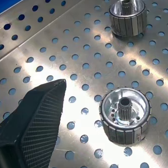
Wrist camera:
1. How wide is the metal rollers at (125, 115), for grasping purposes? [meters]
0.037
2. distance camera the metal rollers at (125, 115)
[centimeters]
14.6
